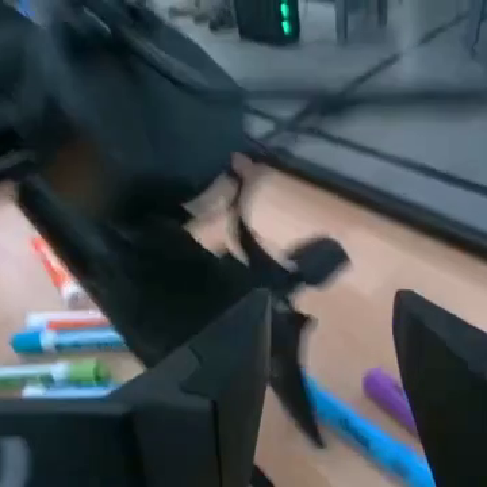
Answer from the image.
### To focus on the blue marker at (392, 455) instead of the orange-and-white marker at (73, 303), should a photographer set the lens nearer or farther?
nearer

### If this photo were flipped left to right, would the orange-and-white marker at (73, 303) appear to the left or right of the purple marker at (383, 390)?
right

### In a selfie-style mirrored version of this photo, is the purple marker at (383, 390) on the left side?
yes

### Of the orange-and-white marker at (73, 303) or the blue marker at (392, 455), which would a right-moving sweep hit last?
the blue marker

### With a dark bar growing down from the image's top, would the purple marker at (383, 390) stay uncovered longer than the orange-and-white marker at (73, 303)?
yes

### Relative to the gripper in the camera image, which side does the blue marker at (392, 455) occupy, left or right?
right

